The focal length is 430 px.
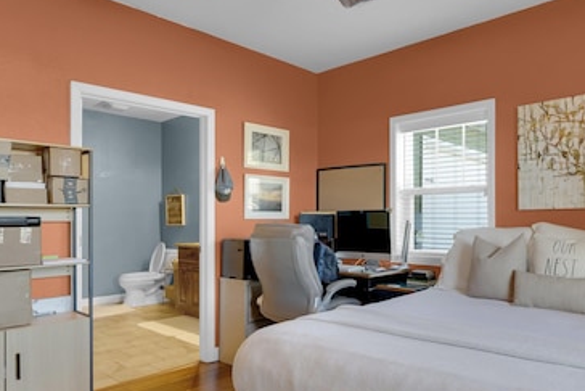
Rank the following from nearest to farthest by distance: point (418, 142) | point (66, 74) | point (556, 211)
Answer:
1. point (556, 211)
2. point (66, 74)
3. point (418, 142)

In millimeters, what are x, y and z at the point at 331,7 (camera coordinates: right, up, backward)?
(324, 1387, -3294)

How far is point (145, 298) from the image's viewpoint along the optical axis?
6.28 metres

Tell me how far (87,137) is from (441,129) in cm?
469

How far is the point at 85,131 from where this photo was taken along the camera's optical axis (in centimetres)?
633

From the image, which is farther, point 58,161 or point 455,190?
point 455,190

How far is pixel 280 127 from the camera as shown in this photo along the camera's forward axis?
14.6 feet

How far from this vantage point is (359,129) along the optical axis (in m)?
4.31

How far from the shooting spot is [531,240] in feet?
7.96

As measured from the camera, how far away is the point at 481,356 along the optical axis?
1361 mm

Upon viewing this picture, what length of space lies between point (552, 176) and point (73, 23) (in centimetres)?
346

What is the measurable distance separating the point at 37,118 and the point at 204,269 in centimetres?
160

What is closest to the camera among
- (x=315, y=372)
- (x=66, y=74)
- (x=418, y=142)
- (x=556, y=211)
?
(x=315, y=372)

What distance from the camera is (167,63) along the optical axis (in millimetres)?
3760

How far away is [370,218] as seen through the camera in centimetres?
388

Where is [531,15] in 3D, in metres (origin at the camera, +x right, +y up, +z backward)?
(1.78, 1.34, -3.01)

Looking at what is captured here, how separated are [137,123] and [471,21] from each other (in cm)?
498

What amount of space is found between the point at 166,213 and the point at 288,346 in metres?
5.42

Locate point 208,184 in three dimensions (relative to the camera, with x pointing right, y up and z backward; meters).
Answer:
(-0.67, 0.09, -3.97)

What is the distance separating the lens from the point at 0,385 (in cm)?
261

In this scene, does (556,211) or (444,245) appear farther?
(444,245)

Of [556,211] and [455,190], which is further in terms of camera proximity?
[455,190]

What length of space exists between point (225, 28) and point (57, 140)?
5.06ft
